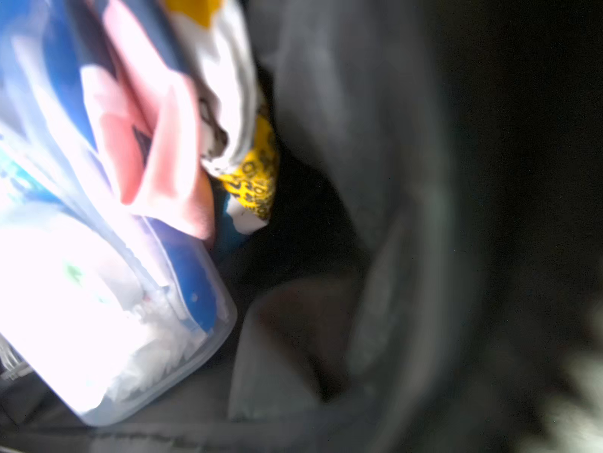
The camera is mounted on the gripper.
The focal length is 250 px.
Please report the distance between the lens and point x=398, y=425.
9.2 cm
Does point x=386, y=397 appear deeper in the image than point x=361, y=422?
Yes
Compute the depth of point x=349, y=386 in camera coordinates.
10.7 cm
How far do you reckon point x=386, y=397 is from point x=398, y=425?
0.9 cm
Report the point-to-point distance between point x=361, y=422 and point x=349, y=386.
3.5 cm
